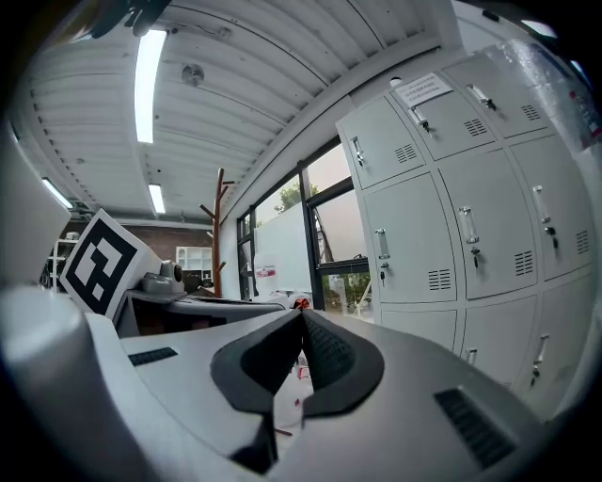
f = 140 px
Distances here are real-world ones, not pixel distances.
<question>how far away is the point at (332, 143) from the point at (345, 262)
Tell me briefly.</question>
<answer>Best guess: 1.46 metres.</answer>
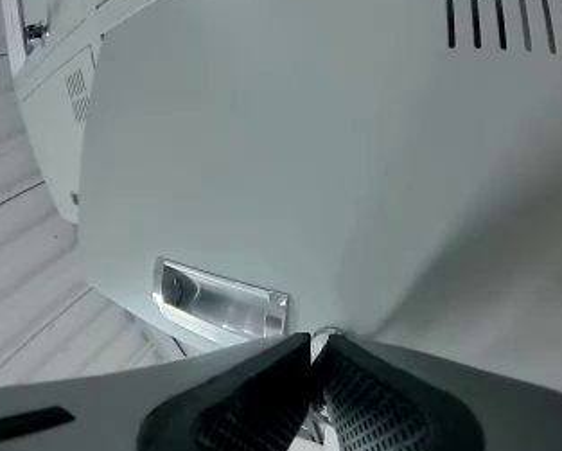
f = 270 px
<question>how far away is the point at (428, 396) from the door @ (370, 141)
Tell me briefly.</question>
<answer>Best guess: 0.10 metres.</answer>
